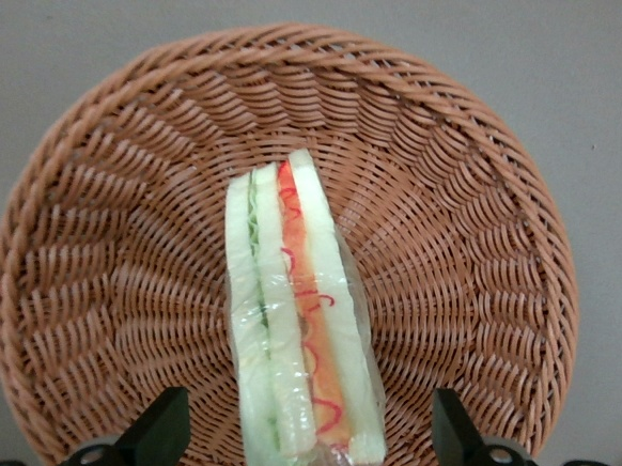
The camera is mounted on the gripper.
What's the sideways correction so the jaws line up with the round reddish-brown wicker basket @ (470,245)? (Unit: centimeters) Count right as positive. 8.5
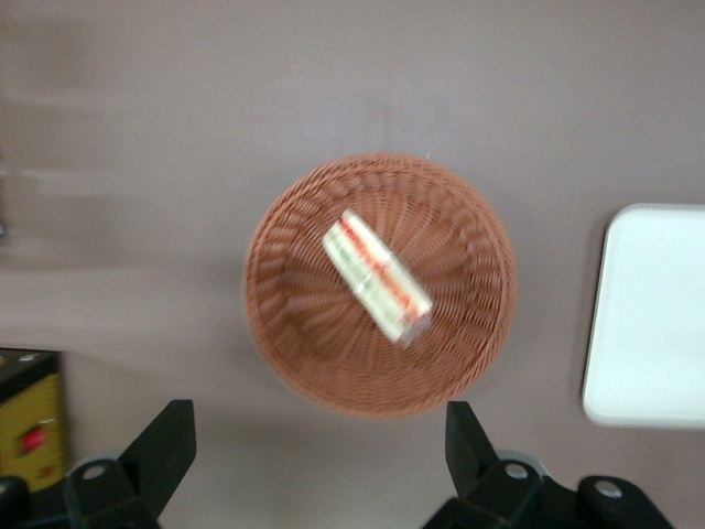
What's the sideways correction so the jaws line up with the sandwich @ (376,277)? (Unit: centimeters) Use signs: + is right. 3.4
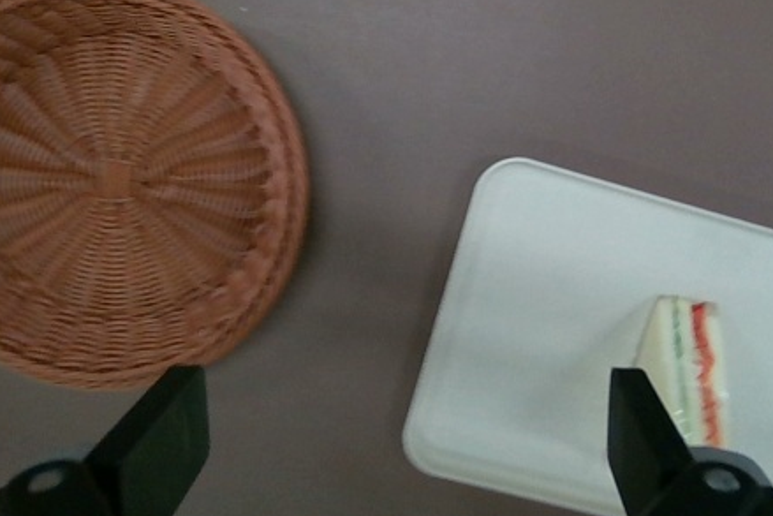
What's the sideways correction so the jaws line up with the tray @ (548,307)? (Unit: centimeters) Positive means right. 8.2
